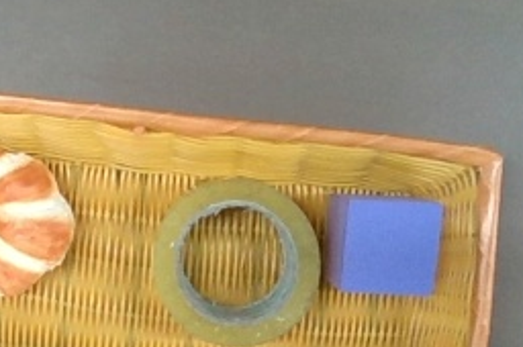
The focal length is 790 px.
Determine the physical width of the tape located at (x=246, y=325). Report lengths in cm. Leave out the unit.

10.9

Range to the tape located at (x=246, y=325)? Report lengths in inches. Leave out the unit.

20.8

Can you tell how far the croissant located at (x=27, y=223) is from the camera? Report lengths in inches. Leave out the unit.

20.3

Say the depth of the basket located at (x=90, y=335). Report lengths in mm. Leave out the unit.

579

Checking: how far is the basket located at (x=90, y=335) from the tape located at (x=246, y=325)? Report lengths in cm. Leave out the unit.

12.0

